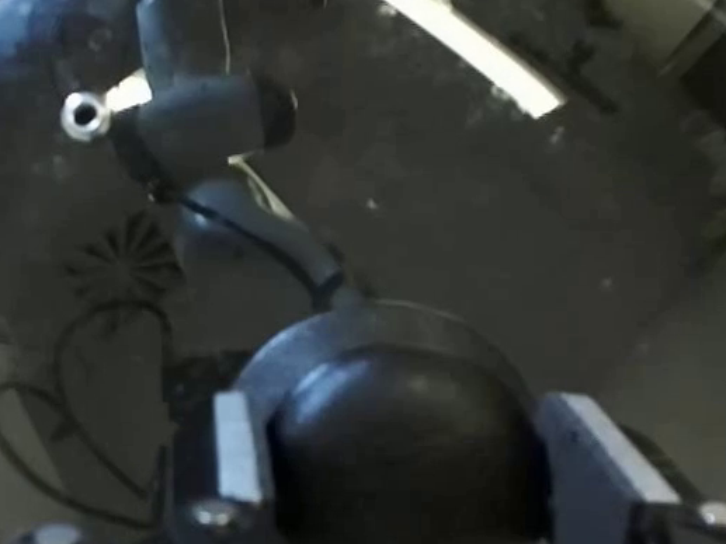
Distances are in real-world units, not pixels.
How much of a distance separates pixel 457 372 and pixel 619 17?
0.101m

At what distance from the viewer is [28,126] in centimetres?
20.1

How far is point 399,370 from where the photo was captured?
0.160 meters

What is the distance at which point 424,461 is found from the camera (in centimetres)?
15.7

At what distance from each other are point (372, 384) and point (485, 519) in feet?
0.087

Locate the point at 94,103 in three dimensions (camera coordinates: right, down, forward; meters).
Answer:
(-0.053, -0.034, 0.201)

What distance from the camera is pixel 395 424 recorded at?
15.7cm

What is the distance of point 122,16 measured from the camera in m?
0.203

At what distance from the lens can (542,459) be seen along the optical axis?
16.7 cm

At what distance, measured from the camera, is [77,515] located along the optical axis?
0.695ft

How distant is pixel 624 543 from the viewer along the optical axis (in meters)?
0.141

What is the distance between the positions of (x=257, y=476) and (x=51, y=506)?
9.5cm

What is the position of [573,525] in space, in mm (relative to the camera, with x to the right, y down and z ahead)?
(31, 38, 159)

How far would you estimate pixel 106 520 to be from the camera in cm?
21.3

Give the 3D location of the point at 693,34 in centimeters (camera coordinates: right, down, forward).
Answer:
(6.6, -4.8, 22.7)

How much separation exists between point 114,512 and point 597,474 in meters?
0.109
